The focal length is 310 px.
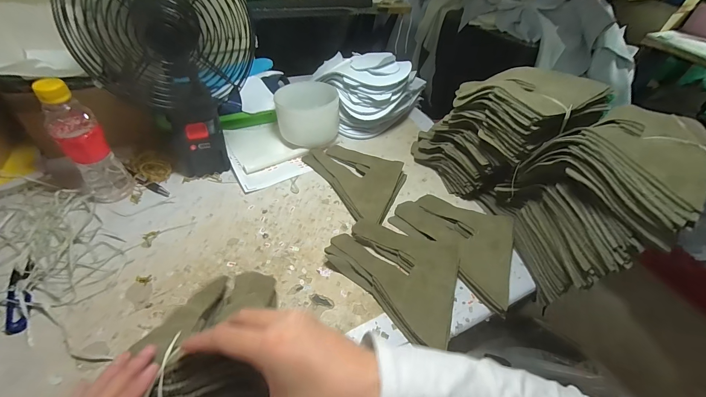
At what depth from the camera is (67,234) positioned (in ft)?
1.453

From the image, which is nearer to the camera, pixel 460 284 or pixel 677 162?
pixel 677 162

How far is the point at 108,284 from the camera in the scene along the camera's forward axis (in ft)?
1.336

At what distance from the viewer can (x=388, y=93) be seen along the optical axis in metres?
0.603

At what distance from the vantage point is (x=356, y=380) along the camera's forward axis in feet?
0.674

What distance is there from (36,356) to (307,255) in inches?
12.61

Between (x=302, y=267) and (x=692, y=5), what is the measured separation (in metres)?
2.654

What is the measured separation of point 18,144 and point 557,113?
0.829 metres

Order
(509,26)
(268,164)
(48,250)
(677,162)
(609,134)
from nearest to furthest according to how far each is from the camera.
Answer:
(677,162) → (609,134) → (48,250) → (268,164) → (509,26)

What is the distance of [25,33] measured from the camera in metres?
0.537

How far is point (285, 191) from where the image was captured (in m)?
0.553

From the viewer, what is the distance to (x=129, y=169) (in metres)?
0.531

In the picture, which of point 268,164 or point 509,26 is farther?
point 509,26

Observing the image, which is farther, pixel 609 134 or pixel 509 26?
pixel 509 26

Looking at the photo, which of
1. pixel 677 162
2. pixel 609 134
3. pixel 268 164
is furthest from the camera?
pixel 268 164

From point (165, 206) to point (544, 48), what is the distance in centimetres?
180.7

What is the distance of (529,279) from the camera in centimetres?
46.8

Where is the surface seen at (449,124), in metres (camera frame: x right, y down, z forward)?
(0.169, -0.129, 0.543)

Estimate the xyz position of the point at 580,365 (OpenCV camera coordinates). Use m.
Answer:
(0.428, 0.314, 0.584)

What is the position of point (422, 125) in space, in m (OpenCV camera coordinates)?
(0.168, -0.176, 0.747)

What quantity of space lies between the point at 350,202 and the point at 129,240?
0.334 meters

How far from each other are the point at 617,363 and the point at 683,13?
197.2cm

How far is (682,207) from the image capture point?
0.283m
